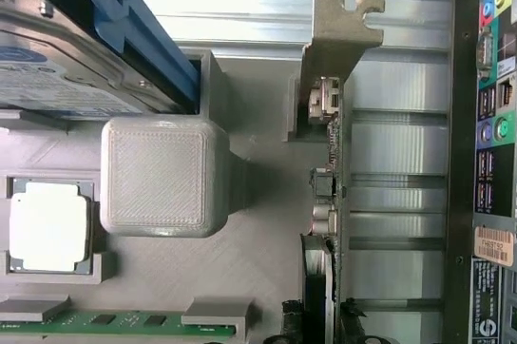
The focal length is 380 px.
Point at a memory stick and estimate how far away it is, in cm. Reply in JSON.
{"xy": [114, 321], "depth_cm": 21.2}
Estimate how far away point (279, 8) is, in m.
0.23
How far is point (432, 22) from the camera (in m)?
0.23
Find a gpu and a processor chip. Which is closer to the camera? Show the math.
Gpu: pixel (321, 279), depth ≈ 14.2 cm
Processor chip: pixel (47, 230), depth ≈ 21.0 cm
Compare the depths: 14.2 < 21.0
Answer: gpu
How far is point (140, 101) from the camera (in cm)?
16.7
